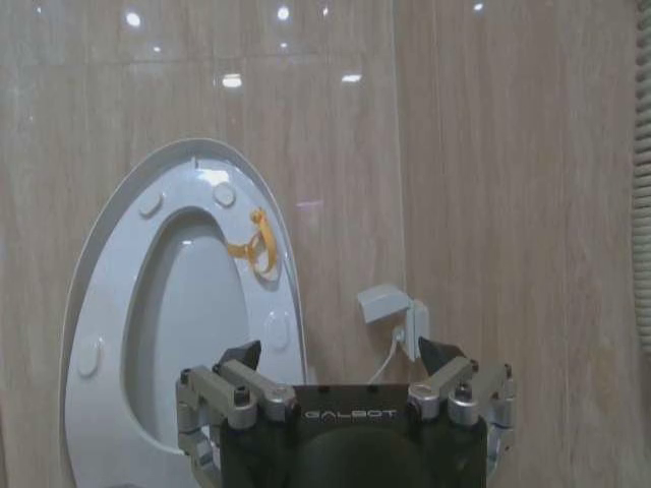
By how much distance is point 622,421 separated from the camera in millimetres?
305

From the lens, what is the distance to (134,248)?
54.8 centimetres

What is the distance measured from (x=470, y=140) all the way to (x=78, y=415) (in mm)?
688

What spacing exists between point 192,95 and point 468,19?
0.63 meters

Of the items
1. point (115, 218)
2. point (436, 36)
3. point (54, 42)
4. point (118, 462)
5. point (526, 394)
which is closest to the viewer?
point (526, 394)

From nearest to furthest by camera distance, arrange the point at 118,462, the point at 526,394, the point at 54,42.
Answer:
the point at 526,394 → the point at 118,462 → the point at 54,42

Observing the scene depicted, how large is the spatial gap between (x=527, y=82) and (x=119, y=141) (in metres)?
0.86

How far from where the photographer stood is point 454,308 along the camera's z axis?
0.62 m

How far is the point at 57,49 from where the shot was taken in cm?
79.6

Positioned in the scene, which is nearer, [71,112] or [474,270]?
[474,270]

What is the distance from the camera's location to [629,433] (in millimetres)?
299

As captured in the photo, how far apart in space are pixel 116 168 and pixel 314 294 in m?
0.54

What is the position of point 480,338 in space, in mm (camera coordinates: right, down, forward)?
(250, 111, 537)

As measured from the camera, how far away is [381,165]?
0.88m

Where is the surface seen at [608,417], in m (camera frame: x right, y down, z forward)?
(0.272, 0.124, 0.318)

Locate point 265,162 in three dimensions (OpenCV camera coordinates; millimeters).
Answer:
(-156, -163, 851)

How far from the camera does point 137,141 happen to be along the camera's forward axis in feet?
2.68

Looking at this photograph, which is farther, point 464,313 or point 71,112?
point 71,112

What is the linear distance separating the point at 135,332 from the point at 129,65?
0.54 m

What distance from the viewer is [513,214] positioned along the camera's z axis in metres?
0.44

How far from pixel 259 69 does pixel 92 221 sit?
0.50 m

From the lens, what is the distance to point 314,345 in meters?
0.88

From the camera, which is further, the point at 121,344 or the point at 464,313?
the point at 464,313
